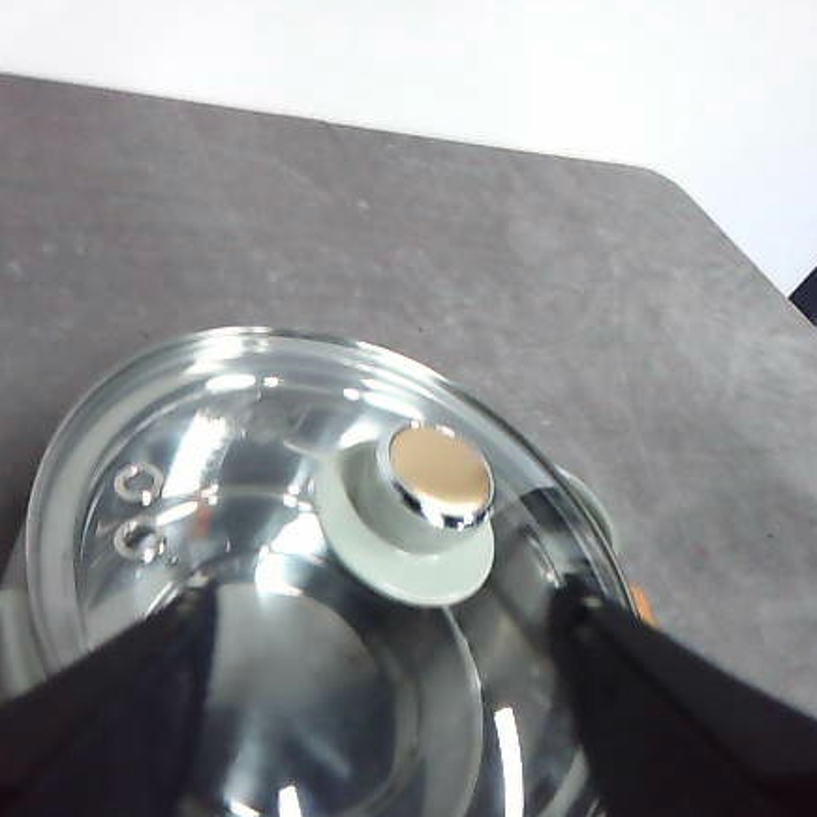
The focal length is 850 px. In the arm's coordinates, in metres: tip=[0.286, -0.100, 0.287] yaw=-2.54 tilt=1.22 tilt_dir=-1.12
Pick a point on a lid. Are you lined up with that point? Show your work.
Lid: at (280, 601)
Spot straight below the gripper: below the picture
Offset right in the picture: about 0.035 m
Offset up in the picture: about 0.160 m
Picture right, in the arm's axes = (cos(yaw), sin(yaw)) = (cos(-2.54), sin(-2.54)) = (-0.824, -0.566)
Picture up, in the arm's axes = (-sin(yaw), cos(yaw)) = (0.566, -0.824)
Move = offset right * picture right + offset up * picture up = 0.035 * (-0.824, -0.566) + 0.160 * (0.566, -0.824) = (0.062, -0.152) m
Target = tip + move = (0.286, -0.100) + (0.062, -0.152) = (0.348, -0.252) m
Length of the move = sqrt(0.062^2 + (-0.152)^2) = 0.164 m
Lined up (within 0.02 m)? 0.164 >= 0.02, so no
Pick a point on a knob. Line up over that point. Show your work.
Knob: at (421, 508)
Spot straight below the gripper: below the picture
Offset right in the picture: about 0.044 m
Offset up in the picture: about 0.105 m
Picture right, in the arm's axes = (cos(yaw), sin(yaw)) = (cos(-2.54), sin(-2.54)) = (-0.824, -0.566)
Picture up, in the arm's axes = (-sin(yaw), cos(yaw)) = (0.566, -0.824)
Move = offset right * picture right + offset up * picture up = 0.044 * (-0.824, -0.566) + 0.105 * (0.566, -0.824) = (0.023, -0.111) m
Target = tip + move = (0.286, -0.100) + (0.023, -0.111) = (0.309, -0.211) m
Length of the move = sqrt(0.023^2 + (-0.111)^2) = 0.113 m
Lined up before moving (within 0.02 m)? 0.113 >= 0.02, so no
